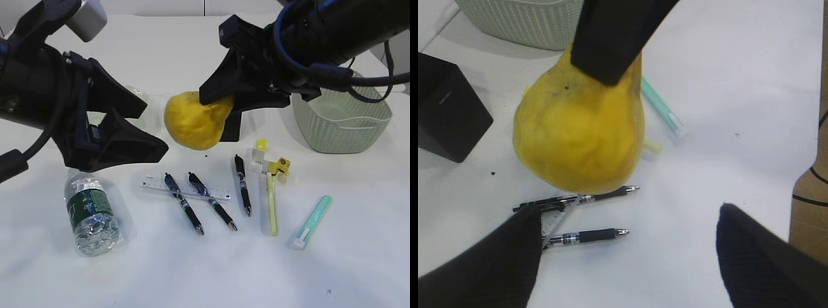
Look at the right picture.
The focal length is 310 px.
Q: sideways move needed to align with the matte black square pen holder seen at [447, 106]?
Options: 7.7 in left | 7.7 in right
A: 7.7 in left
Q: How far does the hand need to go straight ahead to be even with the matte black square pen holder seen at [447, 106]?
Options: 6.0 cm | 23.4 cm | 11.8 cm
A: 23.4 cm
